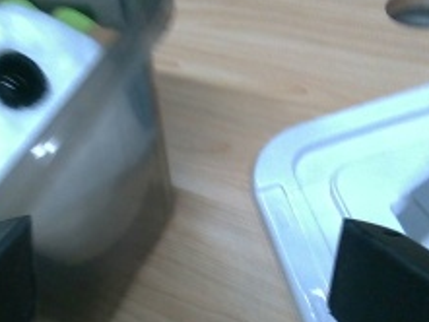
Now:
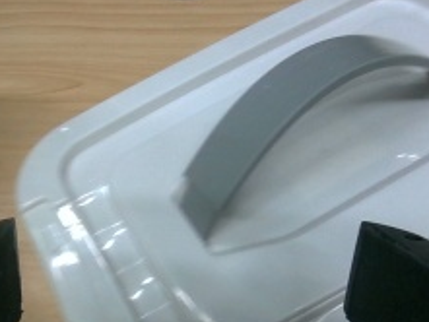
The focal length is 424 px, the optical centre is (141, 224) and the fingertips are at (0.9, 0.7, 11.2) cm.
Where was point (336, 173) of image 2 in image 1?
out of view
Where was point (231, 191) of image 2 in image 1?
out of view
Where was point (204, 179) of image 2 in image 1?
out of view
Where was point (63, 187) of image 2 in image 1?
[294, 178]
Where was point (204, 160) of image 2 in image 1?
out of view
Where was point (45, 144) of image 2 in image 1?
[280, 140]
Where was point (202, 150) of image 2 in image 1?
out of view
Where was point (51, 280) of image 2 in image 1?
[277, 247]
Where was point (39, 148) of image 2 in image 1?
[275, 142]
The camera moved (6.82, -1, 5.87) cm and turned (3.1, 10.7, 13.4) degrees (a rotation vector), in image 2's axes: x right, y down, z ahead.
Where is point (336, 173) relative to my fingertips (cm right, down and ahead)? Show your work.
Same point in image 1: out of view, so can't triangulate
Depth by eye ≈ 17.2 cm
Right of the camera = (x − centre x) × depth / focal length = (336 − 141) × 17.2 / 424 = 7.9 cm
Down from the camera = (y − centre y) × depth / focal length = (173 − 224) × 17.2 / 424 = -2.1 cm
From the fingertips = (right, down, depth) − fingertips = (7.9, -2.1, 17.2) − (0.9, 0.7, 11.2) = (7.0, -2.8, 6.0) cm
Between the fingers? no
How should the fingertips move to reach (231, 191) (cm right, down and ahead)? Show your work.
Same point in image 1: out of view, so can't triangulate
Depth by eye ≈ 14.7 cm
Right of the camera = (x − centre x) × depth / focal length = (231 − 141) × 14.7 / 424 = 3.1 cm
Down from the camera = (y − centre y) × depth / focal length = (191 − 224) × 14.7 / 424 = -1.1 cm
From the fingertips = (right, down, depth) − fingertips = (3.1, -1.1, 14.7) − (0.9, 0.7, 11.2) = (2.2, -1.8, 3.5) cm
Between the fingers? no
